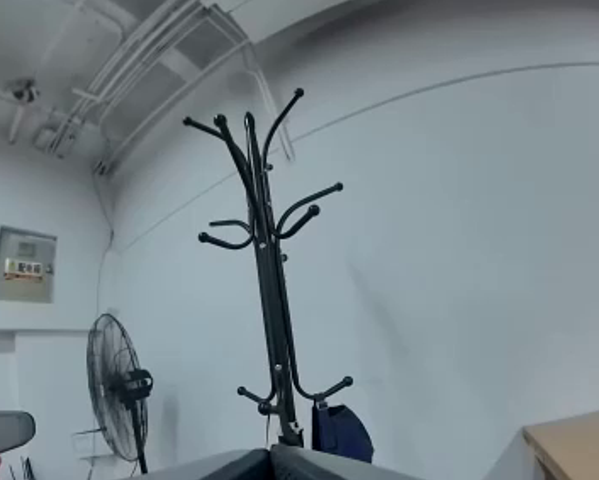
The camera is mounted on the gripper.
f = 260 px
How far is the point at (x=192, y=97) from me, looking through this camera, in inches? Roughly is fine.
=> 78in
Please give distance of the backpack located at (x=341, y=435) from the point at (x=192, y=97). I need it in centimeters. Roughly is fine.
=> 240cm
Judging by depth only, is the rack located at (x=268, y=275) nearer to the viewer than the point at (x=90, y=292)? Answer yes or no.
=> yes
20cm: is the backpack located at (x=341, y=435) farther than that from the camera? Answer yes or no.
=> yes
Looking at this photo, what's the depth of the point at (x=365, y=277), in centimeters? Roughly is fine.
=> 104cm
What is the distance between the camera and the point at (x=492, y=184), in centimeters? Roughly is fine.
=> 96cm
